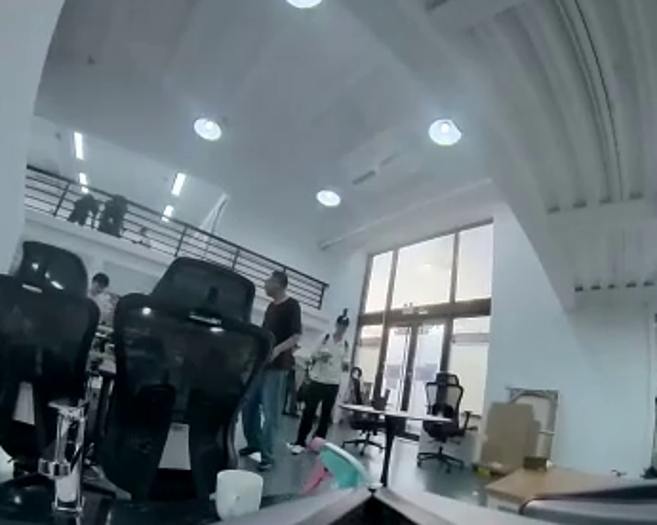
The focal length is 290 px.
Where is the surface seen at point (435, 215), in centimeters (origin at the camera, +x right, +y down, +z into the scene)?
(200.0, -95.5, 540.5)

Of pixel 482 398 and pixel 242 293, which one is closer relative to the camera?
pixel 242 293

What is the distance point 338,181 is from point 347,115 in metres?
1.536

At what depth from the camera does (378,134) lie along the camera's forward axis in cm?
479.2

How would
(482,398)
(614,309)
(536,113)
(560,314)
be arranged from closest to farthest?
(536,113), (614,309), (560,314), (482,398)

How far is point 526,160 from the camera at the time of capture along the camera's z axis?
5.741 feet

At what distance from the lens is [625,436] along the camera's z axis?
1805 millimetres

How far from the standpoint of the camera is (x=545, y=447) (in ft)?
7.902

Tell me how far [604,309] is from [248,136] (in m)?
6.343

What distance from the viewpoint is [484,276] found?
14.651 feet

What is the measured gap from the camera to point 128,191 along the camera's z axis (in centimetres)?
551.0

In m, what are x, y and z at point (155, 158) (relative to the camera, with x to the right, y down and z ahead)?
(-3.530, -2.262, 5.736)

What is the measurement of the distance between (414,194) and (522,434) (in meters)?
4.406

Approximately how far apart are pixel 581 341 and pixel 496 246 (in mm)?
2058

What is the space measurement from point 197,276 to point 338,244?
248.78 inches

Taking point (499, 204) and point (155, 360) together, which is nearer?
point (155, 360)

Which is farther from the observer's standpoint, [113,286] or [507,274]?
[113,286]

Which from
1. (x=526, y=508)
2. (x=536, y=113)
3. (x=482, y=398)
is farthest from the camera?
(x=482, y=398)

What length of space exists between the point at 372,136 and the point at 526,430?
5.047m

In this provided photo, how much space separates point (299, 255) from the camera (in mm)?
7153

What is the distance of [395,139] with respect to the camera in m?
4.751

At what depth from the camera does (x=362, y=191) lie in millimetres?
6011

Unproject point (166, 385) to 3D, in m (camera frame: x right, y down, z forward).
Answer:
(-0.529, 0.360, 0.812)
